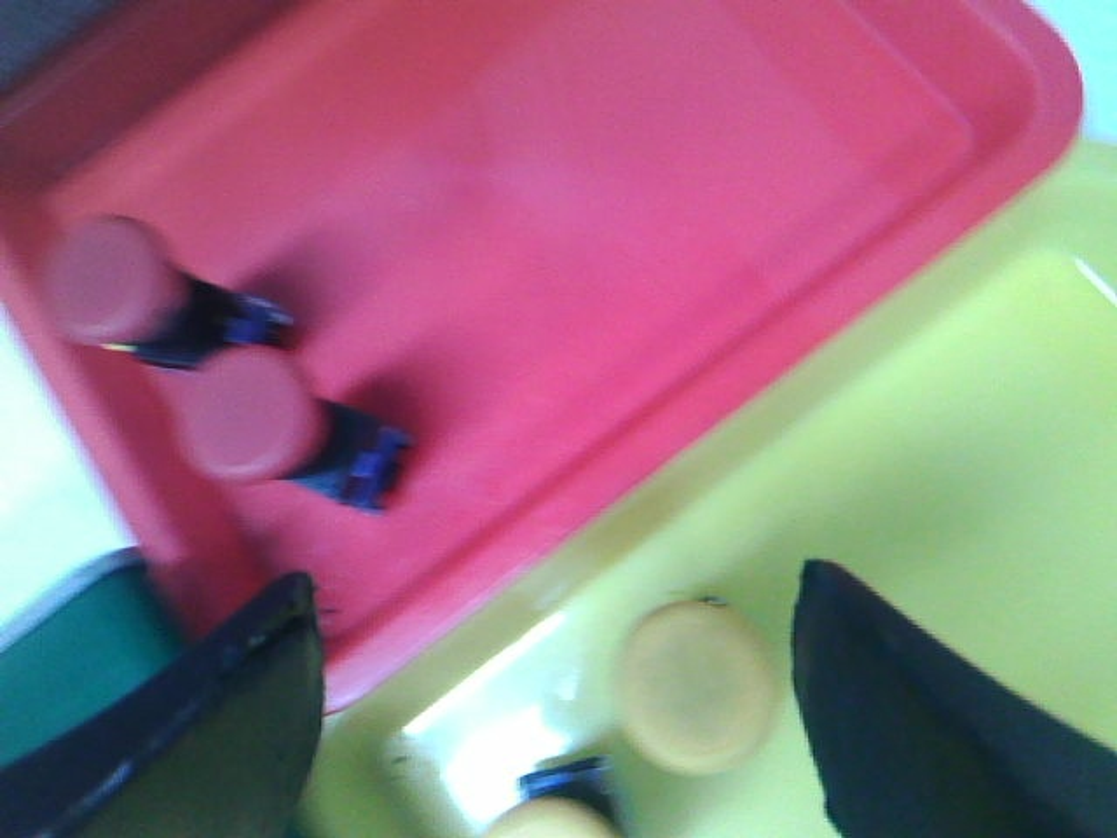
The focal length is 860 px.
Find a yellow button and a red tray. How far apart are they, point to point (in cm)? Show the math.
Yellow button: pixel (695, 680), depth: about 19.8 cm
Red tray: pixel (548, 227), depth: about 30.8 cm
Difference across the image: about 13.0 cm
Depth difference = 30.8 - 19.8 = 11.0 cm
Total distance = sqrt(difference across the image^2 + depth difference^2) = sqrt(13.0^2 + 11.0^2) = 17.0 cm
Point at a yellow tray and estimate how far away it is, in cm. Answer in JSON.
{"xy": [936, 454], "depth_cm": 27.2}
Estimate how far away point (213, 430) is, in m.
0.227
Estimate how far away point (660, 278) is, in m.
0.298
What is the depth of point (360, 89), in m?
0.335
